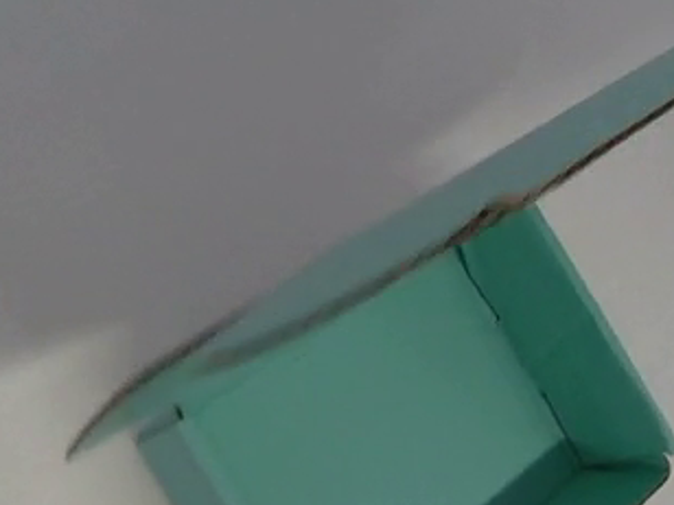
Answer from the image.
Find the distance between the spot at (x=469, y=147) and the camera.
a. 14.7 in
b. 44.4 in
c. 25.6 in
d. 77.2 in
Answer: a
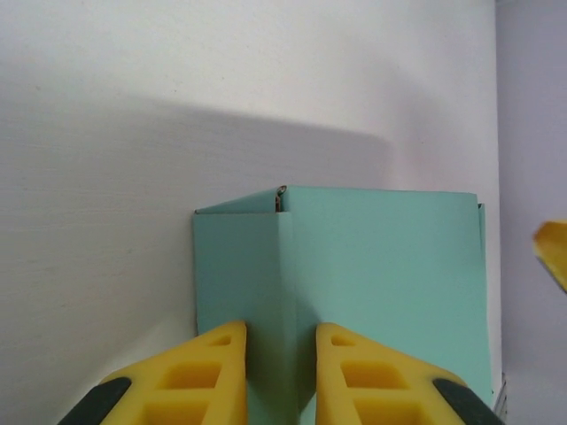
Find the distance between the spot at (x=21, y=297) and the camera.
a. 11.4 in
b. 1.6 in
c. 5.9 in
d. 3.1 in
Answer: d
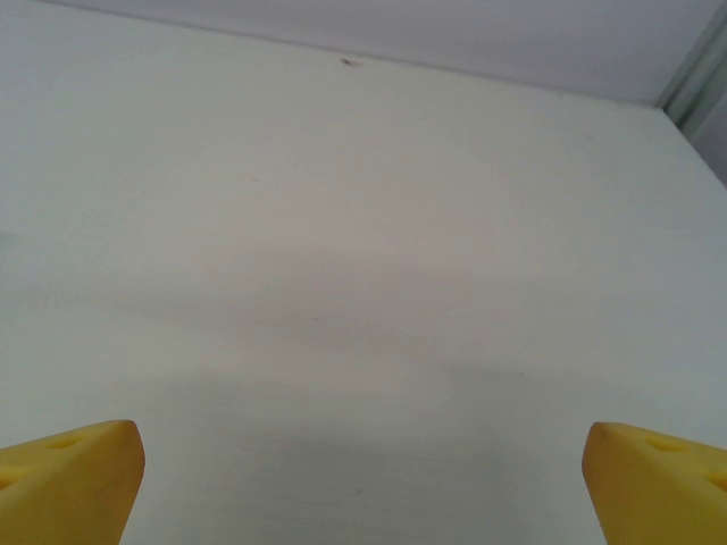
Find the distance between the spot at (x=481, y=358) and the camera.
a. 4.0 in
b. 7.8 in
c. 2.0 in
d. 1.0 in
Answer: b
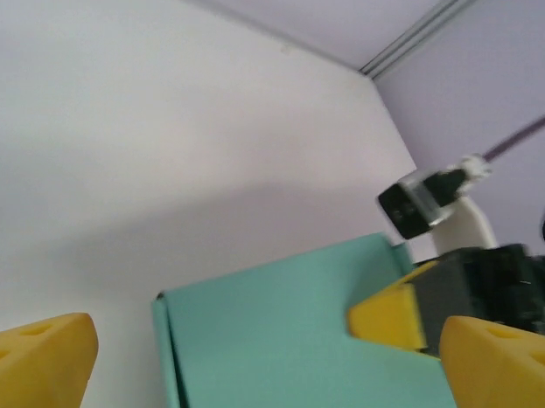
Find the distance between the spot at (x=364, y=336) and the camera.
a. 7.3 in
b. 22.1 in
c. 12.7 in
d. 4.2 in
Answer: a
